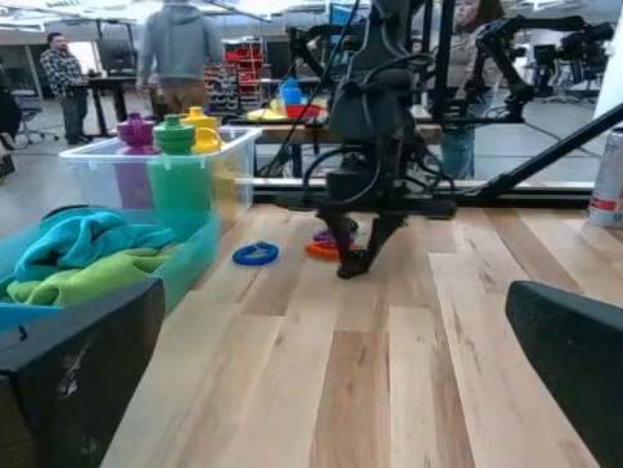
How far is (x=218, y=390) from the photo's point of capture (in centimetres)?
34.5

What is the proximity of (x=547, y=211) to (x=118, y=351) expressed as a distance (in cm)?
79.5

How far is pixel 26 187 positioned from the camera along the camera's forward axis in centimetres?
329.0

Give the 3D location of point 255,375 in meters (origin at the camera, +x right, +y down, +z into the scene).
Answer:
(-0.049, 0.122, 0.364)

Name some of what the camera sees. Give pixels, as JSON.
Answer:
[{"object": "blue ring", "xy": [256, 254]}]

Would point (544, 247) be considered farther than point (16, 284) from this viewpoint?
Yes

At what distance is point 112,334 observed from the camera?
0.248ft

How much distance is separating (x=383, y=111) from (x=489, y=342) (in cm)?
25.3

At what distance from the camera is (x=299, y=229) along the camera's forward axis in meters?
0.668

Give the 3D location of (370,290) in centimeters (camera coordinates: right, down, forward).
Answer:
(6.8, 6.6, 49.4)

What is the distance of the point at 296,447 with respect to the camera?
29.4 cm

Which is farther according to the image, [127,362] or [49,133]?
[49,133]

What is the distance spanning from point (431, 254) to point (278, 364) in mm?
297

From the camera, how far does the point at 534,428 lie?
310 millimetres

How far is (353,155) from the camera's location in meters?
0.485

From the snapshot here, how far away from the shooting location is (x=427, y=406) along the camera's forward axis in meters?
0.330

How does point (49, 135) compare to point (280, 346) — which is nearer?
point (280, 346)

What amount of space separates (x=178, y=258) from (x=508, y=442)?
1.098 feet
